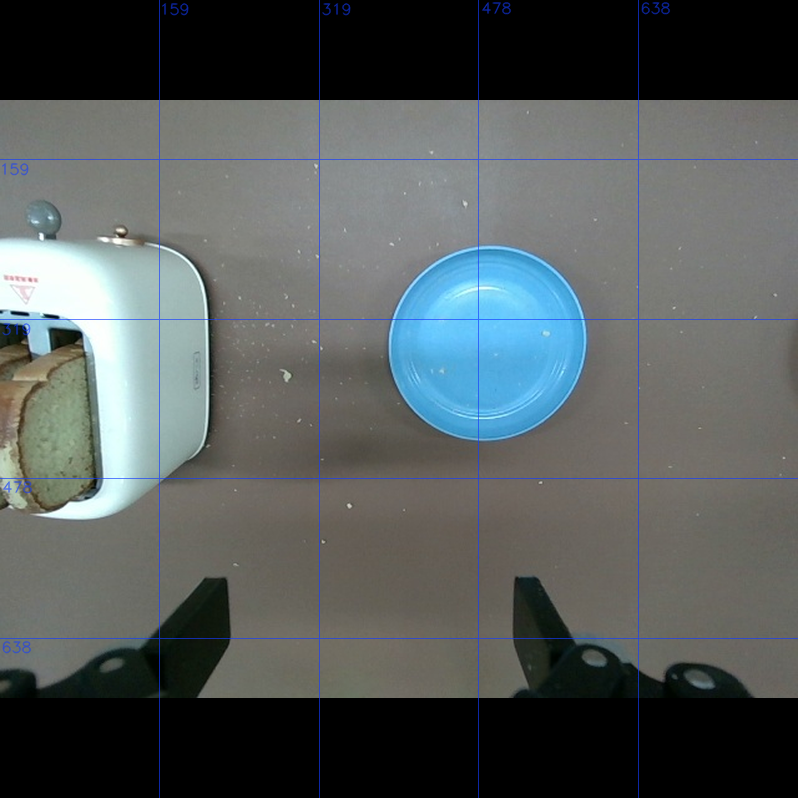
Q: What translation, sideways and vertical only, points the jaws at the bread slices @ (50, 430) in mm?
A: left 233 mm, up 29 mm
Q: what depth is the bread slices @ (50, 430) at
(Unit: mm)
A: 330 mm
